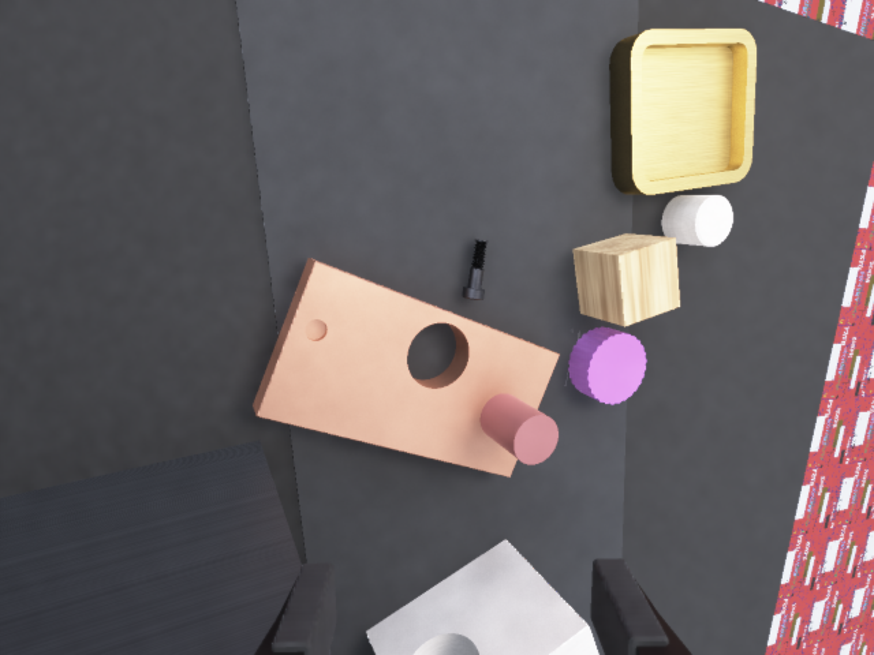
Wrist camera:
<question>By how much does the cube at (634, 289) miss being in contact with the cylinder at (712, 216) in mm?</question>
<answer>30mm</answer>
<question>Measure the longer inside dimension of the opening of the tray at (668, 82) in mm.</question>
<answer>83mm</answer>
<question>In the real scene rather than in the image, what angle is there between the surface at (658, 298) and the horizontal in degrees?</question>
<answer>0°</answer>
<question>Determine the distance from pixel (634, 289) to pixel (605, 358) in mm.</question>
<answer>51mm</answer>
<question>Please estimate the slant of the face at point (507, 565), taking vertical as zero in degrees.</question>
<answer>0°</answer>
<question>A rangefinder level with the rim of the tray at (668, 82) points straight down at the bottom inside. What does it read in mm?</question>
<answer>10mm</answer>
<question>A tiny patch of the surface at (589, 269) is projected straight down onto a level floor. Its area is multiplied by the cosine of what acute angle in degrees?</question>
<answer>90°</answer>
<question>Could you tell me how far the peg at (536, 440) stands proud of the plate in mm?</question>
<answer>37mm</answer>
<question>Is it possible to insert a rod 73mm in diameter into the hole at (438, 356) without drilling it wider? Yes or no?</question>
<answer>no</answer>
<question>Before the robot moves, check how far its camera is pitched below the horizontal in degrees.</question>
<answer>63°</answer>
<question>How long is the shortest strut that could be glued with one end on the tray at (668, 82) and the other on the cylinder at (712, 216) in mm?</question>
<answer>5mm</answer>
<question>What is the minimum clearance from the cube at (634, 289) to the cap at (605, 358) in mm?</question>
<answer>13mm</answer>
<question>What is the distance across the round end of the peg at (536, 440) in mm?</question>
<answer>28mm</answer>
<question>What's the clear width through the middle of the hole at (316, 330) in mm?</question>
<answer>11mm</answer>
